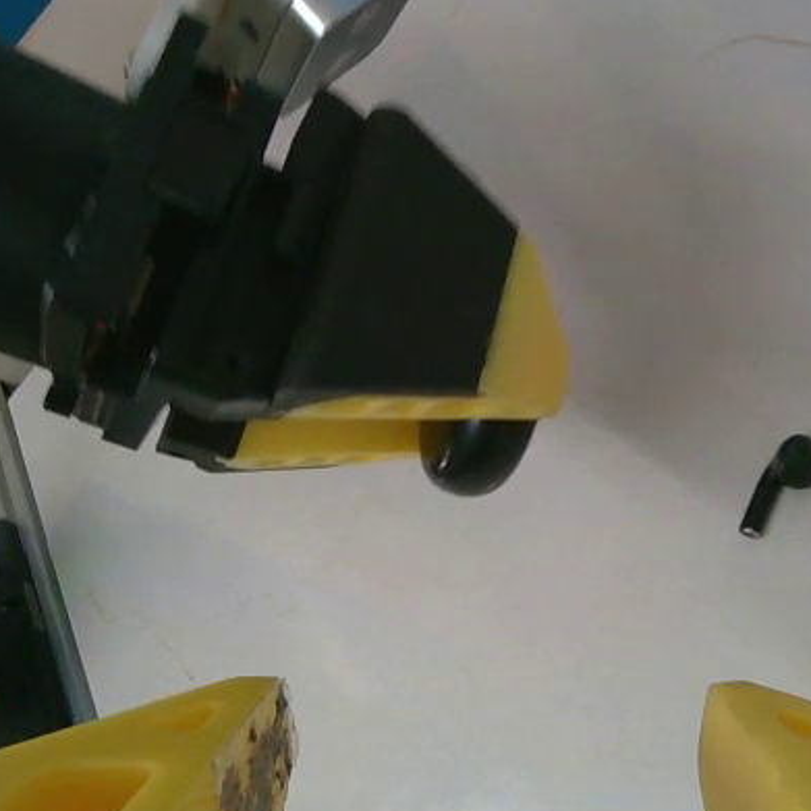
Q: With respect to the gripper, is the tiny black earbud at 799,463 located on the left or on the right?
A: Right
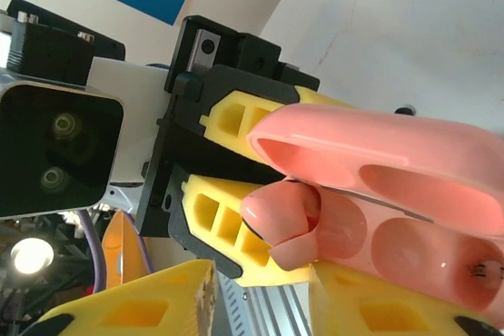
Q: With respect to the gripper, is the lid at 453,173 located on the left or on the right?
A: Right
